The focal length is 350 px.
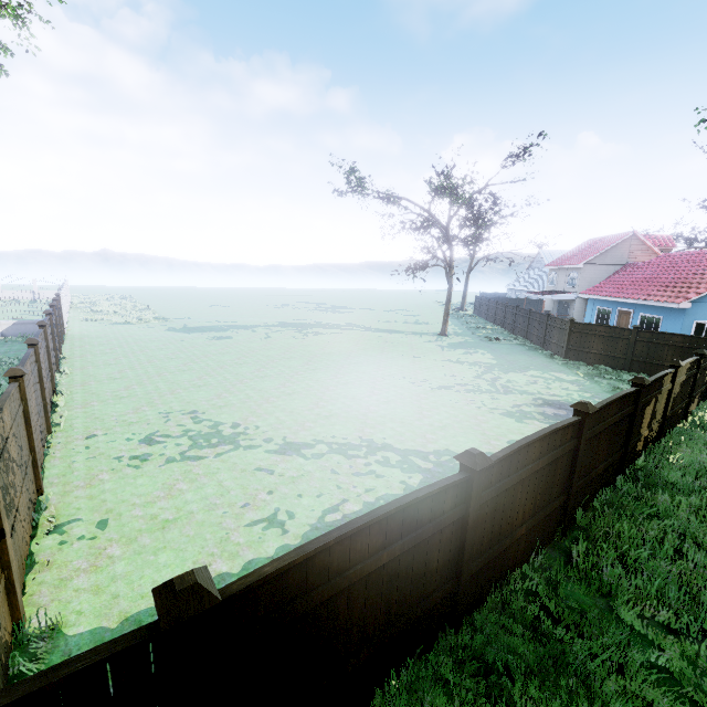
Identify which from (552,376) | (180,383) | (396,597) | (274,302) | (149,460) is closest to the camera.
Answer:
(396,597)

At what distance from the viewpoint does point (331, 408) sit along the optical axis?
12.1m

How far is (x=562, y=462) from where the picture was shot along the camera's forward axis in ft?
19.0

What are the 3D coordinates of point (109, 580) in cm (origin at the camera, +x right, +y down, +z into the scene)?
(-354, 330, 513)

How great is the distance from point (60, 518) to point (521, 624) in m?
7.67

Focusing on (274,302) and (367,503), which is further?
(274,302)

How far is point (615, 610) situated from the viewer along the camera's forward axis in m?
4.89

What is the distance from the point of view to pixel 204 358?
17.9 meters

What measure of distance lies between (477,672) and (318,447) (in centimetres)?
581

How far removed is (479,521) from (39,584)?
6189 millimetres

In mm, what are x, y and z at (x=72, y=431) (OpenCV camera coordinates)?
(-7636, 2115, 9602)

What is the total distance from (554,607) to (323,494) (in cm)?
424

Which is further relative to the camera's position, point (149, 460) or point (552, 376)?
point (552, 376)

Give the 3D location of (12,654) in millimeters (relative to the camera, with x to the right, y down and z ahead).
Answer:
(-3965, 3503, 4113)

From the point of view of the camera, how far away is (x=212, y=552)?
5.71 meters

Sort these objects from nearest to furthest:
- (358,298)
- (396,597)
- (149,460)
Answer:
(396,597), (149,460), (358,298)

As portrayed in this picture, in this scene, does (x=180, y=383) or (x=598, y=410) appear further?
(x=180, y=383)

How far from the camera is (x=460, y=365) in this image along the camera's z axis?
61.8ft

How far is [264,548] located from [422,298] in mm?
76012

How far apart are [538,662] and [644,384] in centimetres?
613

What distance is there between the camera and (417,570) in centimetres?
377

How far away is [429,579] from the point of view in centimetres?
396

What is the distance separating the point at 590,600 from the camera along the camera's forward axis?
5.14 meters
